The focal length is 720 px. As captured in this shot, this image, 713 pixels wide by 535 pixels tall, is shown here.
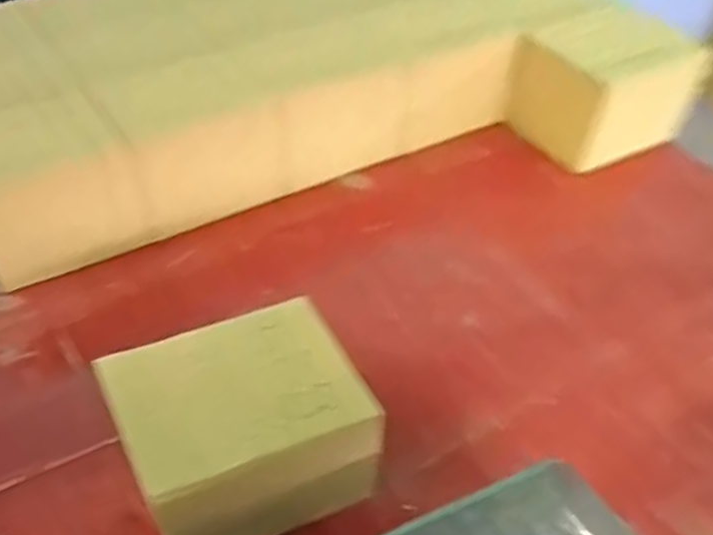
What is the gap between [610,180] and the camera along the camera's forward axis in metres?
0.894

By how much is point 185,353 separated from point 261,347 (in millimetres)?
54

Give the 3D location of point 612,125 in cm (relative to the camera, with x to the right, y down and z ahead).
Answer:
(28.3, -15.5, 88.6)

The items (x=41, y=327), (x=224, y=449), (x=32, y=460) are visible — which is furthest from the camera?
(x=41, y=327)

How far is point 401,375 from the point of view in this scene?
26.37 inches

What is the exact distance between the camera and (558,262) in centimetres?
78.2

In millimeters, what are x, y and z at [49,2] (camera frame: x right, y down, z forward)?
(-358, -306, 839)

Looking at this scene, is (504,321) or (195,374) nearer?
(195,374)

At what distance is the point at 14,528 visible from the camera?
1.643 feet

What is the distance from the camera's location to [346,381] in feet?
1.601

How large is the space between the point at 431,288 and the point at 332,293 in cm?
9.7

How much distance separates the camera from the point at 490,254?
0.769 meters

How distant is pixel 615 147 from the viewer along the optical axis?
0.908 meters

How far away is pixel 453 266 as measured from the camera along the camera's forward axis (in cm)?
75.2

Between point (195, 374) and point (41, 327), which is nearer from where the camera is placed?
point (195, 374)

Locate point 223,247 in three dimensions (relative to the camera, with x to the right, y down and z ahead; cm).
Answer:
(-13.7, -1.9, 73.7)

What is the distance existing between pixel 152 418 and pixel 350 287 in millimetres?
307

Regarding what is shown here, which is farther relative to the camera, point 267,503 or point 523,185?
point 523,185

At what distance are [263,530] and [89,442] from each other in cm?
16.5

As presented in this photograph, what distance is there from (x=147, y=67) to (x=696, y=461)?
2.006ft

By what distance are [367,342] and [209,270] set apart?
0.174m

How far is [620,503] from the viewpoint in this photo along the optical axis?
23.18 inches

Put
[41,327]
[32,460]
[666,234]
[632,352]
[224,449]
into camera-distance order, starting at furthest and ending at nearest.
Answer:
[666,234], [632,352], [41,327], [32,460], [224,449]
